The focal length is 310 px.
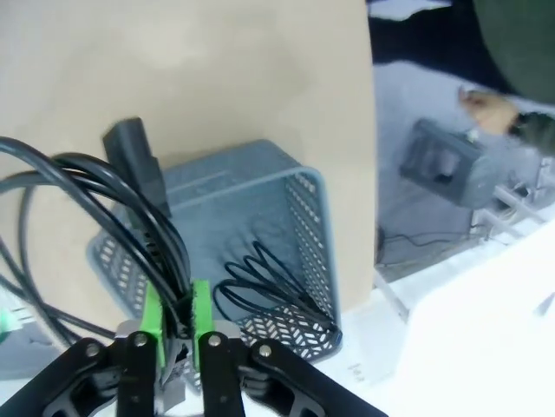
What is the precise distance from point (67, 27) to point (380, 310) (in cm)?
172.6

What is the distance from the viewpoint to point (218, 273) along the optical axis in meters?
0.448

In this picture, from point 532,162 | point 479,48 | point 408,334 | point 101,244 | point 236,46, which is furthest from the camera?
point 532,162

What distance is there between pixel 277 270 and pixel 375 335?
4.307 ft

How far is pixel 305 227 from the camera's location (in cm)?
38.3

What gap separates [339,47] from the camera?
0.320 meters

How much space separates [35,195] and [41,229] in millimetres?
52

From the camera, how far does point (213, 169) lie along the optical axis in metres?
0.300

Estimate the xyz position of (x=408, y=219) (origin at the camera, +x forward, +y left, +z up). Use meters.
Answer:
(1.633, -0.723, -0.027)

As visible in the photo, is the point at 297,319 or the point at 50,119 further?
the point at 297,319

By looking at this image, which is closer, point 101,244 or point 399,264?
point 101,244

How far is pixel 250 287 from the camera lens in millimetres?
463

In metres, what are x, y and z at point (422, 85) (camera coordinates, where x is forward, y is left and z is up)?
(1.260, -0.669, 0.593)

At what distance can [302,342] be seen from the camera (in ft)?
1.439

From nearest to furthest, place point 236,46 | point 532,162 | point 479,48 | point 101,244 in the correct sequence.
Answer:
point 101,244, point 236,46, point 479,48, point 532,162

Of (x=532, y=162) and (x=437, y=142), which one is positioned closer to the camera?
(x=437, y=142)

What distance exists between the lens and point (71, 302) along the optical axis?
0.407 metres

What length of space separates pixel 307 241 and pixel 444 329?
74.7cm

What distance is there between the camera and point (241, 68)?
31.1 centimetres

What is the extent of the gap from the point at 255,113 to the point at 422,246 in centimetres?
171.6

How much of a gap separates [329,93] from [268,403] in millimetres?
331

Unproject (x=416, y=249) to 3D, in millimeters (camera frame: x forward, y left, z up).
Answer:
(1766, -839, -212)

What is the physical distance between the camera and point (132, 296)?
30.0 centimetres
